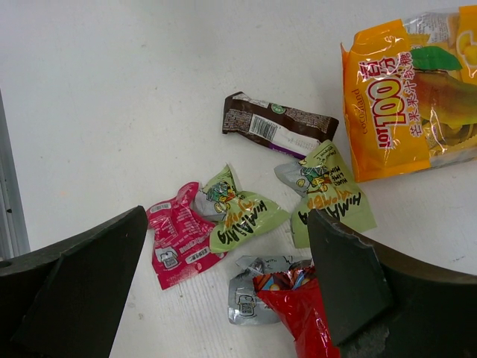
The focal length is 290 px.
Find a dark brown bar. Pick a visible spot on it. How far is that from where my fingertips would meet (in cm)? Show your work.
Where the fingertips would meet: pixel (226, 216), depth ≈ 14.9 cm
Dark brown bar: pixel (278, 122), depth ≈ 31.7 cm
Ahead = object depth - fingertip depth = 31.7 - 14.9 = 16.8 cm
Right of the fingertips ≈ 4.9 cm
Down from the fingertips ≈ -8.2 cm
Distance = sqrt(ahead^2 + right^2 + down^2) = sqrt(16.8^2 + 4.9^2 + (-8.2)^2) = 19.3 cm
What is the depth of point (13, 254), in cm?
33.8
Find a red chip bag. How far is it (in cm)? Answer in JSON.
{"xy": [298, 313], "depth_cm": 22.6}
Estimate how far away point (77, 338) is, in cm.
8.8
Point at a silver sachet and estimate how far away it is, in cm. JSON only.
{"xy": [246, 298], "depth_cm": 29.8}
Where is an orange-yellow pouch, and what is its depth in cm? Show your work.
Pixel: (395, 112)
Opposite edges: (404, 20), (426, 168)
Apparent size = sqrt((426 - 404)^2 + (168 - 20)^2) = 150 px
Actual size ≈ 12.8 cm
Depth = focal length * actual size / apparent size = 290 * 12.8 / 150 = 24.7 cm
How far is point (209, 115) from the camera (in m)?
0.350
